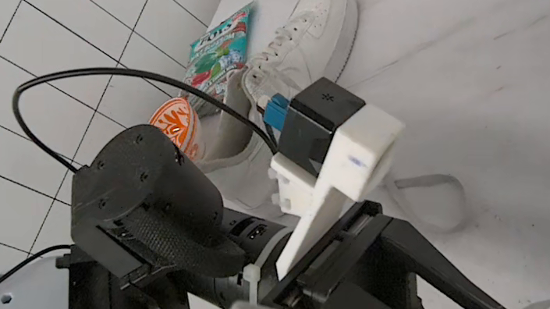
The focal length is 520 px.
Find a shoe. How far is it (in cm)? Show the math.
Position in the image: (306, 51)
Edge pixels: (278, 29), (337, 77)
Apparent size = √((337 − 278)² + (77 − 29)²) = 76 px
Physical size ≈ 8.6 cm
Depth = focal length × physical size / apparent size = 520 × 8.6 / 76 = 58.8 cm
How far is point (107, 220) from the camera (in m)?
0.263
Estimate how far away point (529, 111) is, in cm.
43.7
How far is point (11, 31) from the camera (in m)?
0.744
